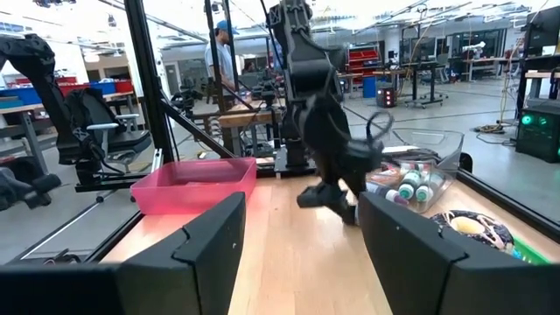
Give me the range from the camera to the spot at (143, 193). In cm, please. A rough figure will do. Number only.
61

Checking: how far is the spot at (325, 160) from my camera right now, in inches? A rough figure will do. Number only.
16

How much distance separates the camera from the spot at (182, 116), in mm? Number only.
750

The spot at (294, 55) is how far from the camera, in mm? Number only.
454

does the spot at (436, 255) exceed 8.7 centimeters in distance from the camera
Nope

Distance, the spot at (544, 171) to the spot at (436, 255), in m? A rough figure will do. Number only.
3.45

